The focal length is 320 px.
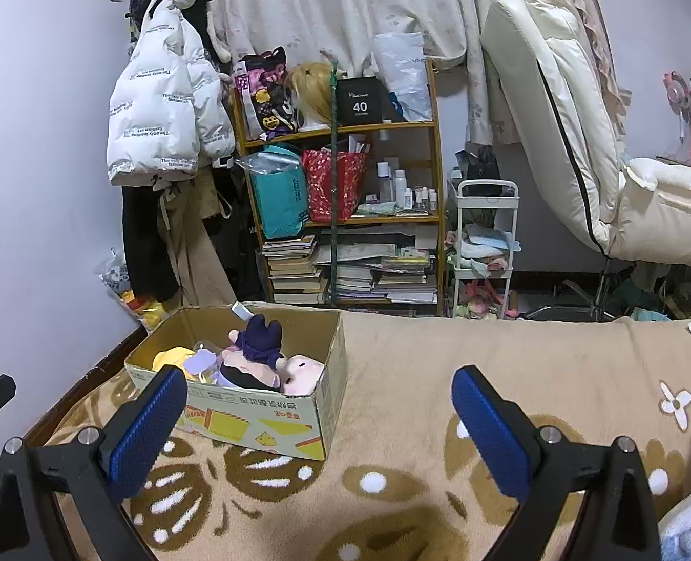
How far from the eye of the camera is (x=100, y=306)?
1002 millimetres

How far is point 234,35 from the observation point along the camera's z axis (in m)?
0.950

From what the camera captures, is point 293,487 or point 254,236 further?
point 254,236

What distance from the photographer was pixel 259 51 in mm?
1002

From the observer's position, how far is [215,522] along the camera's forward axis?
23.6 cm

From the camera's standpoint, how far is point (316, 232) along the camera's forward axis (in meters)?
1.167

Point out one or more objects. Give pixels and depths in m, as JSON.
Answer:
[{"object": "black box", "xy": [359, 100], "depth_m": 0.912}]

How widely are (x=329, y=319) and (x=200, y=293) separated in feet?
3.201

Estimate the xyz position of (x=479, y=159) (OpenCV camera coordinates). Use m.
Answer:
(0.392, -0.344, 0.809)

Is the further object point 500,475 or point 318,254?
point 318,254

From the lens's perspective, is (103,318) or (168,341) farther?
(103,318)

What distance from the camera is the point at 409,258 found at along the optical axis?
1.147m

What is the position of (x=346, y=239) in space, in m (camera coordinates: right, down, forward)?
(0.004, -0.153, 1.182)

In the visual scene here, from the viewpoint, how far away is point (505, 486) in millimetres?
65

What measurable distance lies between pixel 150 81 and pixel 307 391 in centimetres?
94.0

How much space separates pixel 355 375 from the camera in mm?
429

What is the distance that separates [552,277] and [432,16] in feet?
4.070

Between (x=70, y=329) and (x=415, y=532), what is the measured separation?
128.4 cm
